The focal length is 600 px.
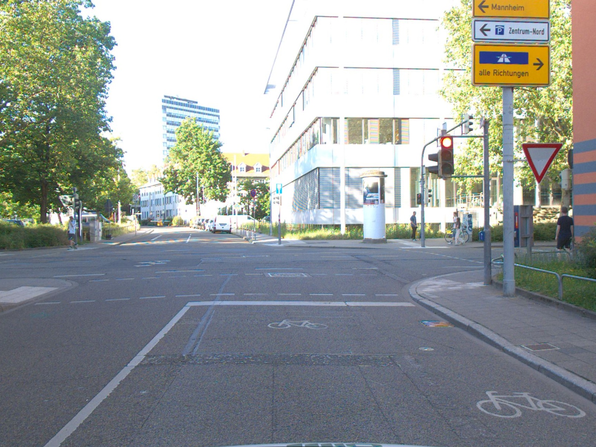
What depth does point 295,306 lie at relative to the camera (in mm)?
11011

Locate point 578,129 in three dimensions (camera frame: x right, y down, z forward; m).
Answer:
(7.99, -2.55, 17.06)

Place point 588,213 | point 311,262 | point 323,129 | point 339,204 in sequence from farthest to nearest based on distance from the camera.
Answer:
point 323,129 → point 339,204 → point 311,262 → point 588,213

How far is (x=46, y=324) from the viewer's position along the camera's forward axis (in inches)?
384

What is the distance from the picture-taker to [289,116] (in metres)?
66.6

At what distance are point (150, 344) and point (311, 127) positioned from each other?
44.2 metres

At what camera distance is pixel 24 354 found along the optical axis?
293 inches

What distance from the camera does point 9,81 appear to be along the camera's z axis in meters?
32.8

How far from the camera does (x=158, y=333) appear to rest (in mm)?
8328

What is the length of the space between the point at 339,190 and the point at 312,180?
426 centimetres

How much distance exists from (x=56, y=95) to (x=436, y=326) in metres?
29.7

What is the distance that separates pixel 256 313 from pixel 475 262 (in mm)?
12317

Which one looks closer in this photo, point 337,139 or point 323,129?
point 337,139

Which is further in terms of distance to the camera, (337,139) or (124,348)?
(337,139)

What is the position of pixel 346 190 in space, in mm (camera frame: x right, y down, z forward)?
(3853, -2481, 47378)

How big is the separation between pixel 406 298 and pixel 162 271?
876 cm

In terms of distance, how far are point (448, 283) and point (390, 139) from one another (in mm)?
38139

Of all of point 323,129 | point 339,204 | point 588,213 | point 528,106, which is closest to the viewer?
point 588,213

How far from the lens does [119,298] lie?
12464mm

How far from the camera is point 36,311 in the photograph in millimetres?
11191

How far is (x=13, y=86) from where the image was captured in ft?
97.0

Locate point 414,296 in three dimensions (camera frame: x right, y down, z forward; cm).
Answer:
(244, 146, 1257)

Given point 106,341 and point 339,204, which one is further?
point 339,204
